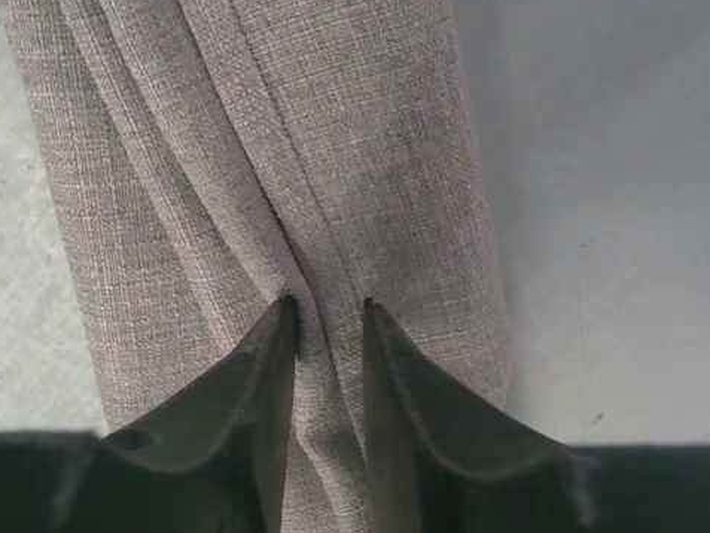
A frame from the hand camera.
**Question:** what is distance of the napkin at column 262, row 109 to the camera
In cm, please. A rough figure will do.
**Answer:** Estimated at 13 cm.

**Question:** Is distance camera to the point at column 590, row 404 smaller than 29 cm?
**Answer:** Yes

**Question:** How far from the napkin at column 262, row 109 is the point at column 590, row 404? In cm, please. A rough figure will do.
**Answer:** They're about 13 cm apart.

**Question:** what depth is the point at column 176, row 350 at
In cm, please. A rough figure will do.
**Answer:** Around 16 cm.

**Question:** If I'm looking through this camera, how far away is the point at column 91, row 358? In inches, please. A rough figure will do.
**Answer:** 6 in.

